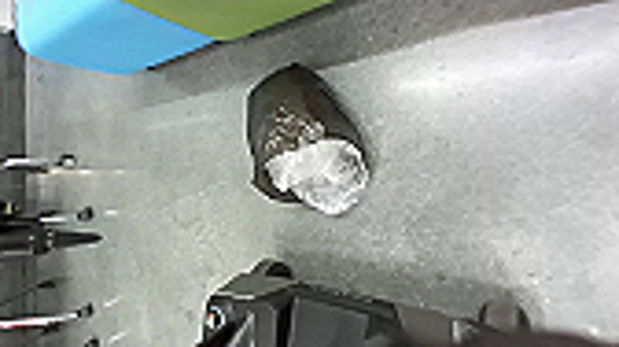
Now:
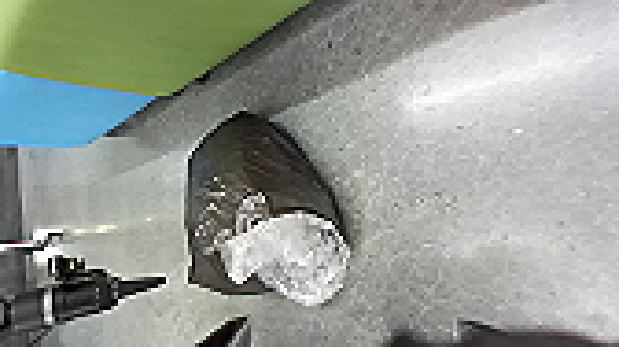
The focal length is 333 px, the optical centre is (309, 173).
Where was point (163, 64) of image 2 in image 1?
[241, 15]
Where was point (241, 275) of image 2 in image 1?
[285, 184]
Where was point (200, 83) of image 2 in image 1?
[251, 36]
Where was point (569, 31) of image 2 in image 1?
[540, 40]
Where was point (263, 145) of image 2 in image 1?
[316, 90]
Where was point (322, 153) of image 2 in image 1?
[354, 103]
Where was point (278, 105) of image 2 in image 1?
[321, 63]
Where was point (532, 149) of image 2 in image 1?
[503, 115]
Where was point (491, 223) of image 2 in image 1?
[469, 161]
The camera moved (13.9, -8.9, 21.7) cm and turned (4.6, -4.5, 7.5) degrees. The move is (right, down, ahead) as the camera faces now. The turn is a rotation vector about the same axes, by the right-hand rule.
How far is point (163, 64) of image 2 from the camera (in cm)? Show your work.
Match in image 1: (241, 15)
Lens distortion: small
Without the rotation = (241, 15) rotated by (-4.6, 4.5, -7.5) degrees = (252, 57)
Parallax in x = 252 - 163 = 89 px
Pixels from centre = 252 - 309 = -57 px
Depth = (focal length * move right - pixels from centre * move ahead) / parallax = (333 * 13.9 - (-57) * 21.7) / 89 = (4628.7 - (-1236.9)) / 89 = 5865.6 / 89 = 65.9 cm
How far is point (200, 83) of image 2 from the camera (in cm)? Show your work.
Match in image 1: (251, 36)
Lens distortion: small
Without the rotation = (251, 36) rotated by (-4.6, 4.5, -7.5) degrees = (264, 74)
Parallax in x = 264 - 200 = 64 px
Pixels from centre = 264 - 309 = -45 px
Depth = (focal length * move right - pixels from centre * move ahead) / parallax = (333 * 13.9 - (-45) * 21.7) / 64 = (4628.7 - (-976.5)) / 64 = 5605.2 / 64 = 87.6 cm
